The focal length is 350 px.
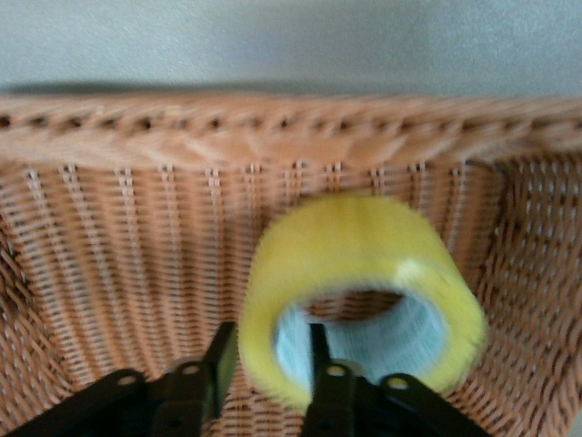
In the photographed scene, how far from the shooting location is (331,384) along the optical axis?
0.11 m

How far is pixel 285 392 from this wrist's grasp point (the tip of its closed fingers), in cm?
2.6

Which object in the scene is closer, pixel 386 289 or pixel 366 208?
pixel 366 208

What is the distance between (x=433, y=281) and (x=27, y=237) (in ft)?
0.69

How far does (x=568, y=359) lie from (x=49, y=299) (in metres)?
0.29

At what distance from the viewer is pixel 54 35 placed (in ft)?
0.50

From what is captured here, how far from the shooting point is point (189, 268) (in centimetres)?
20.5

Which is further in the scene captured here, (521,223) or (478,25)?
(521,223)

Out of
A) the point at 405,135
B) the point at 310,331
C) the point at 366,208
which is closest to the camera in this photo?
the point at 405,135

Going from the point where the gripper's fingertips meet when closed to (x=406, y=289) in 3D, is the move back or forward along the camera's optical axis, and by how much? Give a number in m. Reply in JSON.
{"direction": "back", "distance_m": 0.019}

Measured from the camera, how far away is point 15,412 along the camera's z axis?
0.21 meters

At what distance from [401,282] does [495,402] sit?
5.92 inches

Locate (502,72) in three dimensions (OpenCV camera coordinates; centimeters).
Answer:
(9.9, -7.1, 16.6)

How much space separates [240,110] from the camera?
11.5 cm

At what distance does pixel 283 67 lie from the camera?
16.2cm

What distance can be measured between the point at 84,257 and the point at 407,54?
20.1 cm

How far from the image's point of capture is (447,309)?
0.15 metres

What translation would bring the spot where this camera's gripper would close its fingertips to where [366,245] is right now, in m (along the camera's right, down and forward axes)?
(0.041, -0.053, -0.015)

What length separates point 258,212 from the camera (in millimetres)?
191

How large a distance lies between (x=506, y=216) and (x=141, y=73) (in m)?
0.20

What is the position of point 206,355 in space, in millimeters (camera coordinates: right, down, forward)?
(-32, 49, 130)

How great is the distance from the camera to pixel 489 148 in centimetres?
14.6

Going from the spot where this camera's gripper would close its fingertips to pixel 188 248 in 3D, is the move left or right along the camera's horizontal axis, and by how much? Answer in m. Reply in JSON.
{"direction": "left", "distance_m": 0.049}

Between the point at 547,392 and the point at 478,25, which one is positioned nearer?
the point at 478,25

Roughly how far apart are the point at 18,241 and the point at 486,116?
23.5 centimetres

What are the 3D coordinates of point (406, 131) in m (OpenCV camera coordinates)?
(0.039, -0.032, 0.122)

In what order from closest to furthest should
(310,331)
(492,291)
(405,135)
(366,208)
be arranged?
(405,135), (310,331), (366,208), (492,291)
